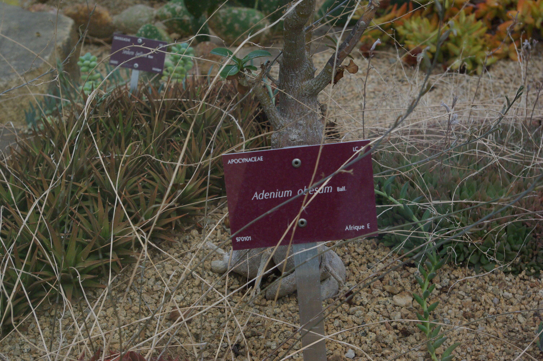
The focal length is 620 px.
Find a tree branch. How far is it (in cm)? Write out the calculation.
Pixel: (263, 97)
Endpoints: (245, 74), (280, 128)
Span in the image = √((280 − 245)² + (128 − 74)²) = 64 px
Real span ≈ 6.0 cm
Distance = focal length × real span / span in the image = 620 × 6.0 / 64 = 58.1 cm
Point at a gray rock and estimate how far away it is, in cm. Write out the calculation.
Pixel: (133, 18)
Endpoints: (115, 26), (154, 10)
Span in the image = √((154 − 115)² + (26 − 10)²) = 42 px
Real span ≈ 11.5 cm
Distance = focal length × real span / span in the image = 620 × 11.5 / 42 = 169.8 cm
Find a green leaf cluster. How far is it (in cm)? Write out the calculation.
Pixel: (238, 61)
Endpoints: (210, 53), (271, 55)
Span in the image = √((271 − 210)² + (55 − 53)²) = 61 px
Real span ≈ 5.6 cm
Distance = focal length × real span / span in the image = 620 × 5.6 / 61 = 56.9 cm
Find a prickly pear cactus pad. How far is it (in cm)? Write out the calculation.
Pixel: (238, 24)
Endpoints: (209, 24), (267, 24)
Span in the image = 267 − 209 = 58 px
Real span ≈ 13.7 cm
Distance = focal length × real span / span in the image = 620 × 13.7 / 58 = 146.4 cm
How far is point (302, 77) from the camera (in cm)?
58.7
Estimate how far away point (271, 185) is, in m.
0.519
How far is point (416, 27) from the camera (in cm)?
132.3
